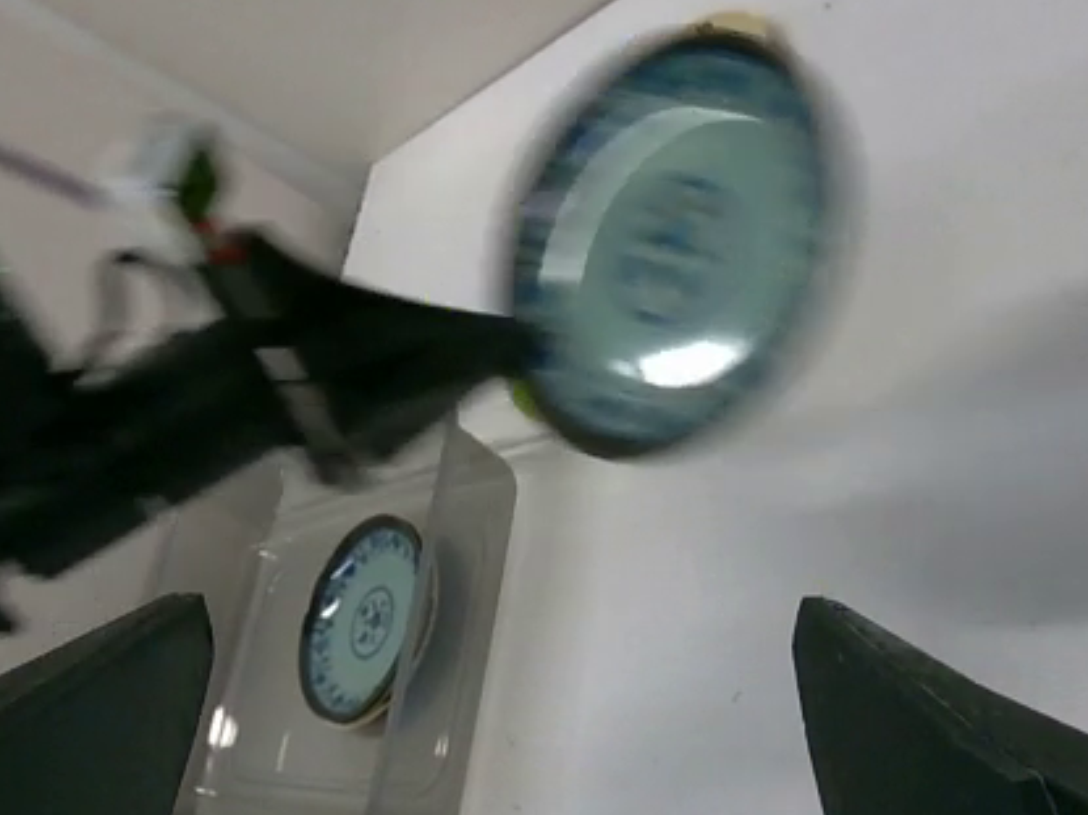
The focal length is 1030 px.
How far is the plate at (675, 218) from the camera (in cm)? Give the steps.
Real span: about 14.5 cm
Opposite edges: (650, 453), (692, 30)
Span in the image = sqrt((692 - 650)^2 + (453 - 30)^2) = 425 px
Depth = focal length * real span / span in the image = 1030 * 14.5 / 425 = 35.1 cm
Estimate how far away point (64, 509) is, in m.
0.349
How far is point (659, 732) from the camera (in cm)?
53.3
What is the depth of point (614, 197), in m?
0.386
